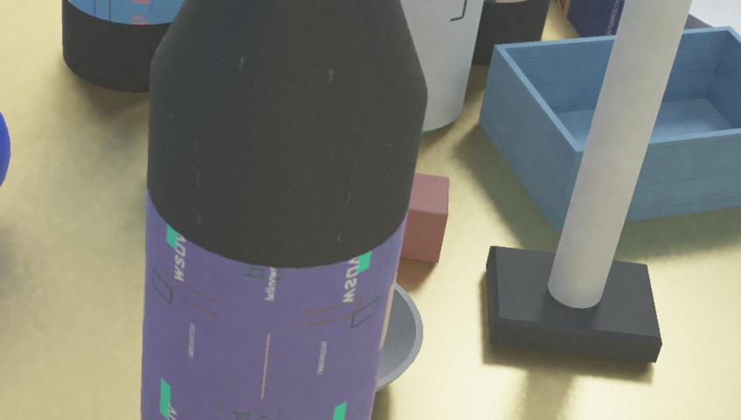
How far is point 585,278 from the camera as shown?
55.8 cm

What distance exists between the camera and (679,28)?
1.601ft

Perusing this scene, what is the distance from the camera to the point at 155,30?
26.02 inches

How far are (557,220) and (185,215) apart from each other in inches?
11.99

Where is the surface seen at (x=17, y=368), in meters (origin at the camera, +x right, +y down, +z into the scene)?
(-0.138, 0.062, 0.521)

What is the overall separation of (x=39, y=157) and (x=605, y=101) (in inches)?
10.73

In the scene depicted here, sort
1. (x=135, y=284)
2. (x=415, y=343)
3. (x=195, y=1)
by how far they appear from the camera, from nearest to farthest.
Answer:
(x=195, y=1), (x=415, y=343), (x=135, y=284)

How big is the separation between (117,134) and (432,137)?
0.158 metres

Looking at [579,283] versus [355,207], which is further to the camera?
[579,283]

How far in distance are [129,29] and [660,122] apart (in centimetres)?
28.2

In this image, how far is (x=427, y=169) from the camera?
660mm

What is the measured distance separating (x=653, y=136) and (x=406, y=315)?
224mm

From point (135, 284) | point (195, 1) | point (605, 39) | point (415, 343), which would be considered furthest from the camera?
point (605, 39)

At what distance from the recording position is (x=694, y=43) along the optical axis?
712 mm

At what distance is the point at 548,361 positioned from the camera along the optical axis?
562 mm

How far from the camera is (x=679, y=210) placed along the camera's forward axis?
2.146 ft

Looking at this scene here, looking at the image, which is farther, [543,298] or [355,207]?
[543,298]

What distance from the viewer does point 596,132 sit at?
1.710ft

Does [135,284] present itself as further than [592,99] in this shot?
No

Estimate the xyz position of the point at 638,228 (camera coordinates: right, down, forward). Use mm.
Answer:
(129, 9, 643)

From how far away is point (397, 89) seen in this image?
34.6cm

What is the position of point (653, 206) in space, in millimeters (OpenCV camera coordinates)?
(137, -2, 646)

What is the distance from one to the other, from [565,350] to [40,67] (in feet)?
1.019
